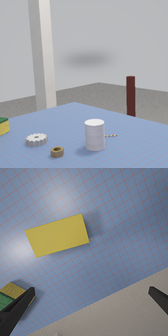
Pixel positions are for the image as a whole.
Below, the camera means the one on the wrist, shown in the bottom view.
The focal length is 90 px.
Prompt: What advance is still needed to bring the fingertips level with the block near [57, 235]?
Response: 3.2 in

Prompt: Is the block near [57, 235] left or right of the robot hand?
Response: left

